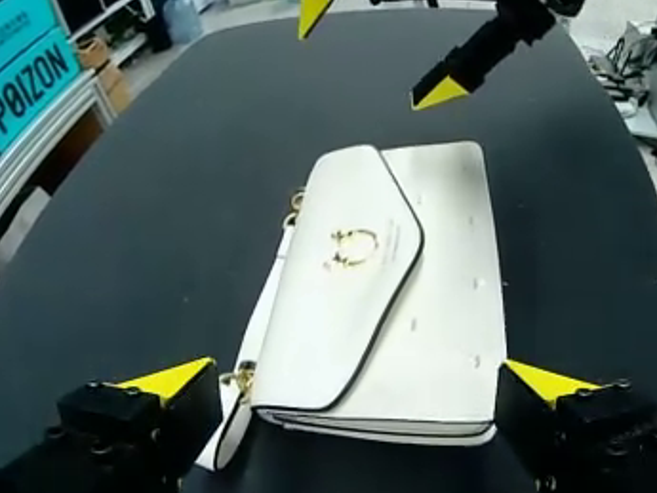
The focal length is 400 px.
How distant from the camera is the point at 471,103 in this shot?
39.8 centimetres

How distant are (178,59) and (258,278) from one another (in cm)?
56.6

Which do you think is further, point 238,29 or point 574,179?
point 238,29

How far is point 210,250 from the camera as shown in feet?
1.092

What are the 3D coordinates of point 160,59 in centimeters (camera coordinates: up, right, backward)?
(160.3, -149.5, -304.2)

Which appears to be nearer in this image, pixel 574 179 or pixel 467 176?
pixel 467 176

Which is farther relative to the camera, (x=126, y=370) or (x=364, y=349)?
(x=126, y=370)

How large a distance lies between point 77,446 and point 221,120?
45.7 cm

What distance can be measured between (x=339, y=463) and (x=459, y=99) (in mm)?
373

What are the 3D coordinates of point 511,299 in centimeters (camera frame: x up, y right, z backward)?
(-3.7, 12.3, -25.1)

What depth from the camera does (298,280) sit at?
0.781ft

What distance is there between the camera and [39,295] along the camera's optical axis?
1.125ft

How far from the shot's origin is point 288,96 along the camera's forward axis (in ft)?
1.550

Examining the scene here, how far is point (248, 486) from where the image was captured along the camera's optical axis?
0.208m

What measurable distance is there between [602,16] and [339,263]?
3.499 m

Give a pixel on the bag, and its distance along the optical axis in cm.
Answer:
(406,311), 20.2 cm

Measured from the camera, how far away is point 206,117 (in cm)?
48.4

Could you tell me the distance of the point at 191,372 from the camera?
0.326 feet
